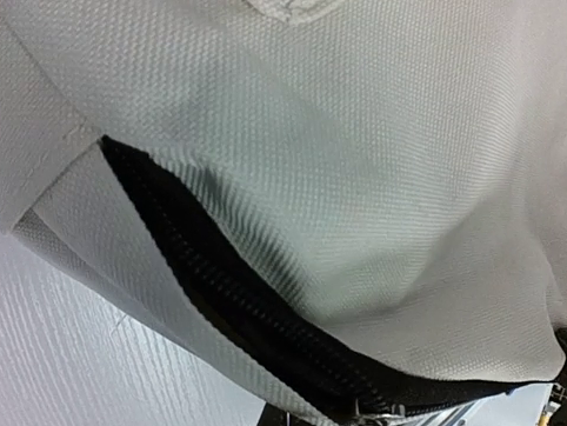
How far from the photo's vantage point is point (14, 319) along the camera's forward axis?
152 millimetres

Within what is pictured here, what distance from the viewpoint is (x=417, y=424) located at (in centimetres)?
36.0

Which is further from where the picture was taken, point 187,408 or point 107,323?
point 187,408

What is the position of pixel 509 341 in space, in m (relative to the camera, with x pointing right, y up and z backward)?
(0.069, -0.040, -0.105)

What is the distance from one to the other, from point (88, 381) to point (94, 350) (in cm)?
1.9

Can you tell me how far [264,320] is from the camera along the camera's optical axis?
0.263 ft

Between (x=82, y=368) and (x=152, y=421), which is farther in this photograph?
(x=152, y=421)

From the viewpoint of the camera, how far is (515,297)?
0.396 ft

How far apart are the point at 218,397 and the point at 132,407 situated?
5.4cm

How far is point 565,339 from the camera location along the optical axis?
0.113 m

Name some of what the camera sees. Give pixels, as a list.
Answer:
- bag (397, 167)

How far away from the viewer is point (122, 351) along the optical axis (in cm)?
18.6

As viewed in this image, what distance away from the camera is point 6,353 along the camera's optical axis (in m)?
0.151

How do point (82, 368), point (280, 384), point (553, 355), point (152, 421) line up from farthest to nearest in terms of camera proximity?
1. point (152, 421)
2. point (82, 368)
3. point (553, 355)
4. point (280, 384)

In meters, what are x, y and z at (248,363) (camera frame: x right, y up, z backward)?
(-0.007, -0.030, -0.075)

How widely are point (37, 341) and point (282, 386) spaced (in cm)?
14.8

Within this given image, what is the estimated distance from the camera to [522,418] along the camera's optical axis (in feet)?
2.199

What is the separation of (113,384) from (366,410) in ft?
0.529
